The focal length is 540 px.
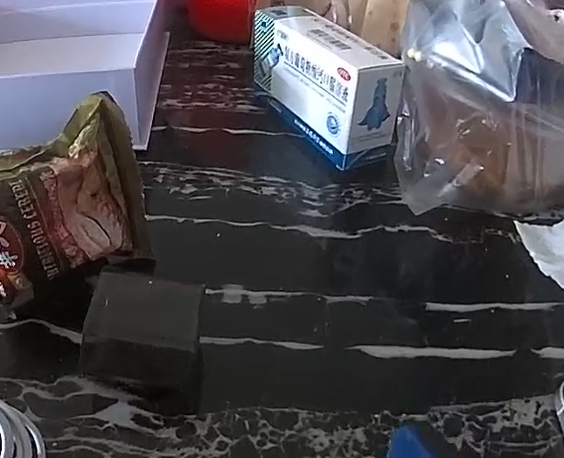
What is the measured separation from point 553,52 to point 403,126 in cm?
11.2

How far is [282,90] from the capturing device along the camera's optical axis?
1.249ft

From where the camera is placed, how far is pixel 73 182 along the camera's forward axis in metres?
0.218

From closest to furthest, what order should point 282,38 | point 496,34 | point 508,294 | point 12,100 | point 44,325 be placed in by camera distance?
point 44,325
point 496,34
point 508,294
point 12,100
point 282,38

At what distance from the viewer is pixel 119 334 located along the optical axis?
186 mm

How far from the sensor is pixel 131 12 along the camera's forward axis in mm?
486

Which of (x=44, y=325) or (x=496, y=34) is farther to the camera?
(x=496, y=34)

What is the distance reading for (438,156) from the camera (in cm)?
31.2

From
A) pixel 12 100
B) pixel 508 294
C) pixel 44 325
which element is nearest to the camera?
pixel 44 325

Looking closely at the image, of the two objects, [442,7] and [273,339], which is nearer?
[273,339]

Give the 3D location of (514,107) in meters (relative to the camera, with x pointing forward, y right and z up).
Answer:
(0.264, 0.127, 0.064)

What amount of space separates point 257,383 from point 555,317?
172mm

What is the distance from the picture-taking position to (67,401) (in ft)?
0.658

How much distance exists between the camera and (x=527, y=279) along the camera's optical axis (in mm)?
291

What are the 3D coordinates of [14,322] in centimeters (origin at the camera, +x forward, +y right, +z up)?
(22.7, -12.5, -4.4)

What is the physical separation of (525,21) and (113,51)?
0.358 m

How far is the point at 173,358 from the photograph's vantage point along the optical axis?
189 millimetres

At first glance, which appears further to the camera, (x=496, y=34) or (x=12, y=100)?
(x=12, y=100)

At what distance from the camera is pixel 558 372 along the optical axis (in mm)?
241

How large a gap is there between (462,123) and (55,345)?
0.790ft

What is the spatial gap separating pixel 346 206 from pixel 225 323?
0.116m

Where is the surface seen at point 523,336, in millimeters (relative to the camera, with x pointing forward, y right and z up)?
(258, 129, -52)

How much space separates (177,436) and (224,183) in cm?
16.9
